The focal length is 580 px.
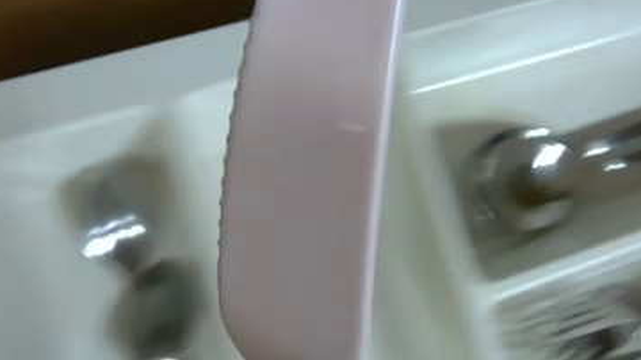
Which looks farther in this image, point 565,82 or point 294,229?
point 565,82

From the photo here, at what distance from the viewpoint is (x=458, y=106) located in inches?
10.30

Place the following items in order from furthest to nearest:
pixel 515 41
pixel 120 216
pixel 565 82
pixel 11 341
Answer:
pixel 565 82 > pixel 515 41 > pixel 120 216 > pixel 11 341

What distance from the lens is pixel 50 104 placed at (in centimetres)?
20.0

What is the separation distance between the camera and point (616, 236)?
0.219 m

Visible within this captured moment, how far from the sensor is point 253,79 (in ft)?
0.239

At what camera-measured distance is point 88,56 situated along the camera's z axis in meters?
0.254

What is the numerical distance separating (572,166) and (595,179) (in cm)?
1.7

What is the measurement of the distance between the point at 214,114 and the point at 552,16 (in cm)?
14.3

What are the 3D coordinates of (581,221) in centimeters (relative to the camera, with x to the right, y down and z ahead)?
(11.4, 1.8, 25.0)

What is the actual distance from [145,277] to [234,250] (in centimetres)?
17.2

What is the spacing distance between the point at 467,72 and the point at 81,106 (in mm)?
160

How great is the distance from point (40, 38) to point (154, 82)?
0.083m

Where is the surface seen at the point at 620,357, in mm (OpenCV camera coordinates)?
(134, 79, 249)

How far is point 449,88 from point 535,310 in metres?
0.105

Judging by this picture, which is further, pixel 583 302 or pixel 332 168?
pixel 583 302

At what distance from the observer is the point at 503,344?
24.7 centimetres

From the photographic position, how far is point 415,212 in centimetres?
21.7

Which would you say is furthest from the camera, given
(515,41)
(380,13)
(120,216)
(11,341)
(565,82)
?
(565,82)

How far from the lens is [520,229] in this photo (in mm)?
246

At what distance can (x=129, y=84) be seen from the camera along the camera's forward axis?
0.204 meters

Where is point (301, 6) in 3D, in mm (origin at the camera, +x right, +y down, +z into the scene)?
(-2, -20, 70)

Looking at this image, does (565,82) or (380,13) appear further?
(565,82)
